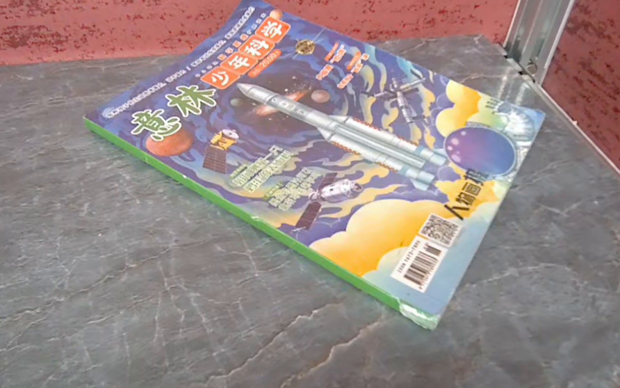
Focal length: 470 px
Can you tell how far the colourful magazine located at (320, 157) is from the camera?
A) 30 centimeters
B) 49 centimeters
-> A)
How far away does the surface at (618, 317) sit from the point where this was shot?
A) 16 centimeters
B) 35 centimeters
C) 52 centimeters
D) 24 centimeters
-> D)
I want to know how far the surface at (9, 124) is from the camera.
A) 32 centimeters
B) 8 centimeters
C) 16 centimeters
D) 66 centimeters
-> A)
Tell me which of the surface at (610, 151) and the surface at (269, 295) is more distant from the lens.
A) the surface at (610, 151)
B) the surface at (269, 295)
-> A)
